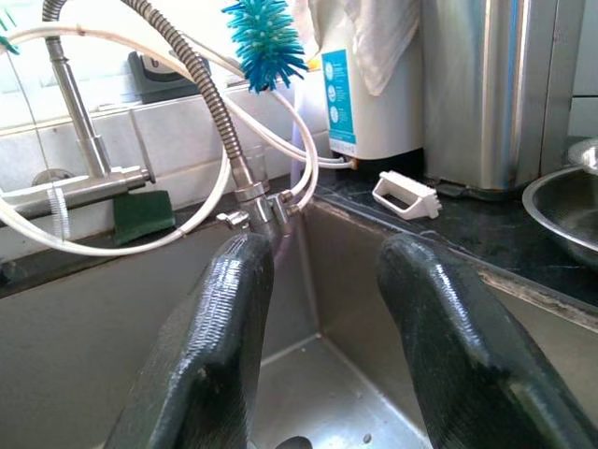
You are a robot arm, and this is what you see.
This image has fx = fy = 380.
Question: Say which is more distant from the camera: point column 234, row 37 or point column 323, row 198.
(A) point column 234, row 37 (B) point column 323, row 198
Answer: (B)

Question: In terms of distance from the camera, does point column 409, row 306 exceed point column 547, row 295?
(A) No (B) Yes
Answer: (A)

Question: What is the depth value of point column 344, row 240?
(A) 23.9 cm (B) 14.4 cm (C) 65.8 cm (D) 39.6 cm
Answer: (D)

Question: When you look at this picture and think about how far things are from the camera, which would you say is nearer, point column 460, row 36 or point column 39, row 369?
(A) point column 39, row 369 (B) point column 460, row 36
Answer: (B)

